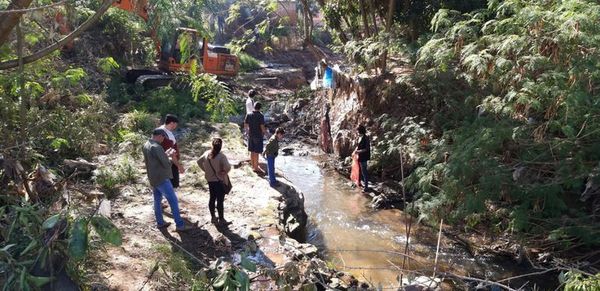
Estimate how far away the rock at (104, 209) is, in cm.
595.3
